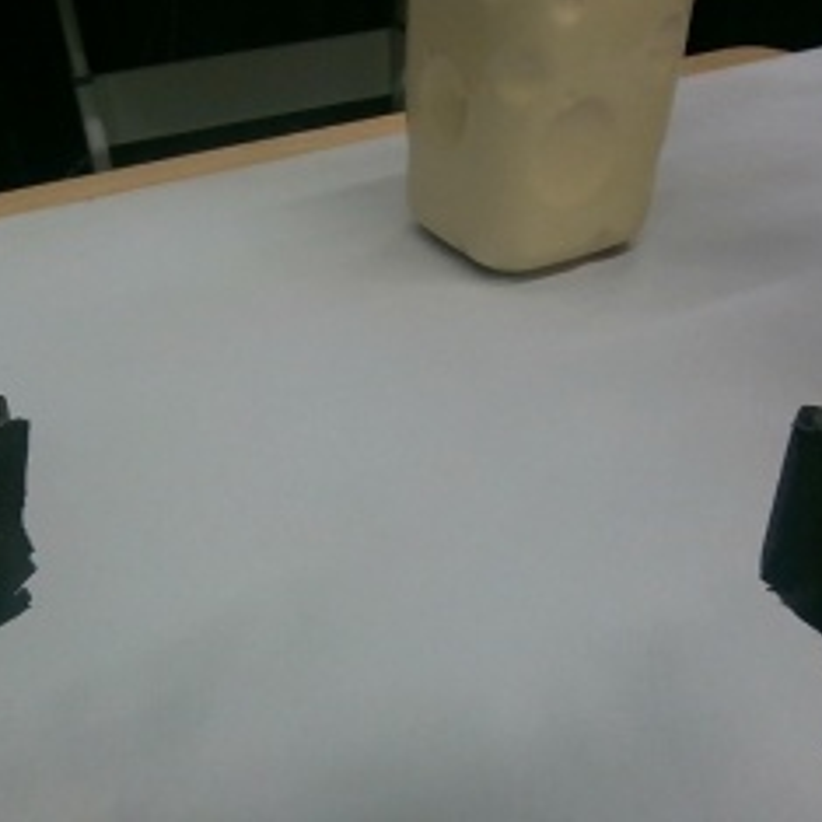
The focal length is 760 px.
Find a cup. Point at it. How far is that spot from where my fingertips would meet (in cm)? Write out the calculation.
Where the fingertips would meet: at (386, 453), depth ≈ 11.4 cm
Cup: at (540, 61), depth ≈ 25.0 cm
Forward = object depth − fingertip depth = 25.0 − 11.4 = 13.6 cm
Right of the fingertips ≈ 6.3 cm
Down from the fingertips ≈ -12.0 cm
Straight-line distance = √(forward² + right² + down²) = √(13.6² + 6.3² + (-12.0)²) = 19.2 cm
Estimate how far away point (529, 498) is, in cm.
20.7
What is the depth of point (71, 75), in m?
1.549
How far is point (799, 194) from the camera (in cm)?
35.8
